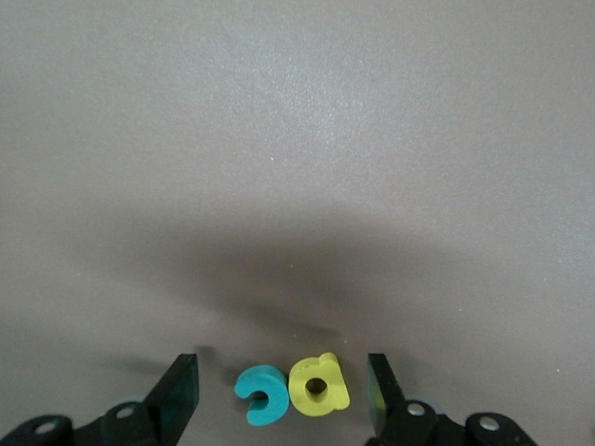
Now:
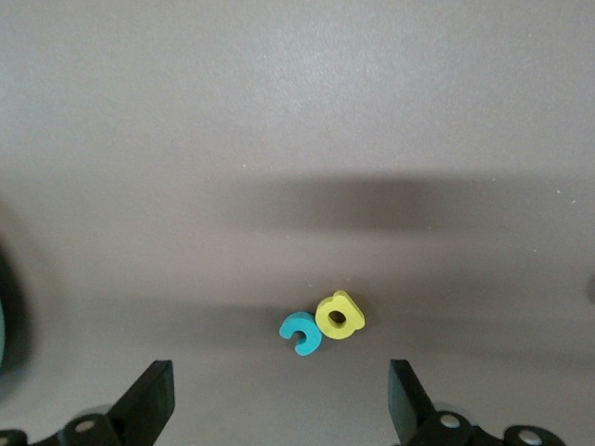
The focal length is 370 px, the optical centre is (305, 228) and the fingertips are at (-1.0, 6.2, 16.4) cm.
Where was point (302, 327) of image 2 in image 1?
[267, 388]
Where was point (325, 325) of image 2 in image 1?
[299, 393]
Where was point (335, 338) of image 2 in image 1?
[305, 413]
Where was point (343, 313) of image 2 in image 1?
[327, 384]
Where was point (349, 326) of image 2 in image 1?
[328, 403]
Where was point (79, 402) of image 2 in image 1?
out of view
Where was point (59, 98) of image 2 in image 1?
out of view
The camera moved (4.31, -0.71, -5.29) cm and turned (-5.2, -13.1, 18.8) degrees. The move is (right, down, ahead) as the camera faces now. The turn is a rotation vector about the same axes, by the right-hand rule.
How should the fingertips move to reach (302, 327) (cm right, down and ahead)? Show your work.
Same point in image 1: (267, 388)
Lens distortion: small
With the camera's turn undone = (267, 388) rotated by (5.2, 13.1, -18.8) degrees = (398, 342)
Disparity in x = 398 - 302 = 96 px
Pixels from centre = 398 - 305 = 93 px
Depth = (focal length * move right - pixels from centre * move ahead) / disparity = (370 * 4.31 - 93 * (-5.29)) / 96 = (1594.7 - (-491.97)) / 96 = 2086.67 / 96 = 21.7 cm
Right of the camera = (x - centre x) * depth / focal length = (302 - 305) * 21.7 / 370 = -0.2 cm
Down from the camera = (y - centre y) * depth / focal length = (327 - 228) * 21.7 / 370 = 5.8 cm
Offset = (right, down, depth) - fingertips = (-0.2, 5.8, 21.7) - (-1.0, 6.2, 16.4) = (0.8, -0.4, 5.3) cm
Would closing now pinch that exact spot? no
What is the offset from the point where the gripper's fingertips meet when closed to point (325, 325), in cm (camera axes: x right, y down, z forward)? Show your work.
Same point in image 1: (299, 393)
Lens distortion: small
With the camera's turn undone = (299, 393) rotated by (5.2, 13.1, -18.8) degrees = (431, 339)
Disparity in x = 431 - 325 = 106 px
Pixels from centre = 431 - 305 = 126 px
Depth = (focal length * move right - pixels from centre * move ahead) / disparity = (370 * 4.31 - 126 * (-5.29)) / 106 = (1594.7 - (-666.54)) / 106 = 2261.24 / 106 = 21.3 cm
Right of the camera = (x - centre x) * depth / focal length = (325 - 305) * 21.3 / 370 = 1.2 cm
Down from the camera = (y - centre y) * depth / focal length = (325 - 228) * 21.3 / 370 = 5.6 cm
Offset = (right, down, depth) - fingertips = (1.2, 5.6, 21.3) - (-1.0, 6.2, 16.4) = (2.2, -0.6, 4.9) cm
Would closing now pinch that exact spot? no
